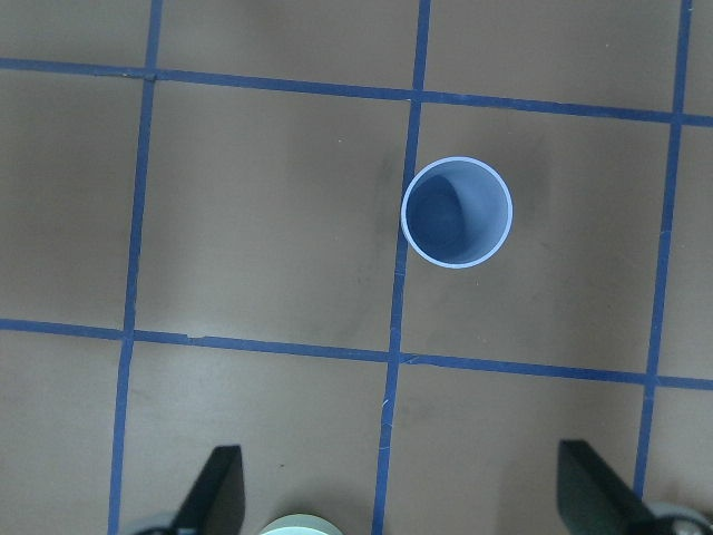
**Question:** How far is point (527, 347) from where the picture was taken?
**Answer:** 48cm

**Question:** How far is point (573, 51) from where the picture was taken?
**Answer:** 47cm

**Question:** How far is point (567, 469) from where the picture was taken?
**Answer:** 14cm

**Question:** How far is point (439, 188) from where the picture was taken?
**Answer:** 46cm

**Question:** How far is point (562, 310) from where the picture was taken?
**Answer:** 48cm

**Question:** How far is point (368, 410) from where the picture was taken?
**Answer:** 48cm

